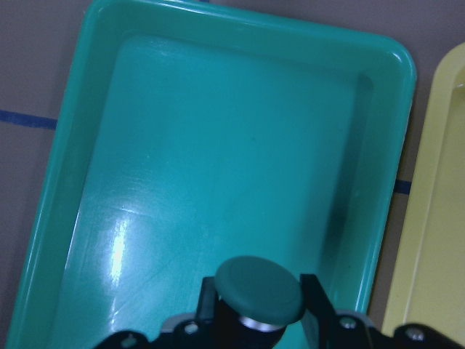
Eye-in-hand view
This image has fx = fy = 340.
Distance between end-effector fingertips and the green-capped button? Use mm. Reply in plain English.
The gap is 26 mm.
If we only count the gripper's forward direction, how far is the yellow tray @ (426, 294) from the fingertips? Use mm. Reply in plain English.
88 mm along the approach axis.
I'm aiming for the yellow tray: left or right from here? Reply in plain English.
right
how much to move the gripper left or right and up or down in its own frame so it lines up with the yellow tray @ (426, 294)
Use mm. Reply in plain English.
Go 132 mm right and 42 mm down.
